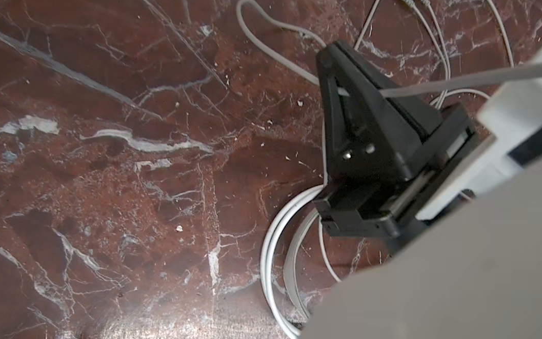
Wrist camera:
The camera is separated from the point at (38,87) by 32.5 cm.
The segment joining the point at (38,87) and the point at (58,208) has a length of 10.5 cm.
The real-world distance between the point at (59,161) and the point at (28,144) is approximately 2.8 cm.
Along the camera's viewing axis, the point at (28,144) is 31.9 cm out.
The distance between the lens and the point at (59,161) is 32.6 cm.
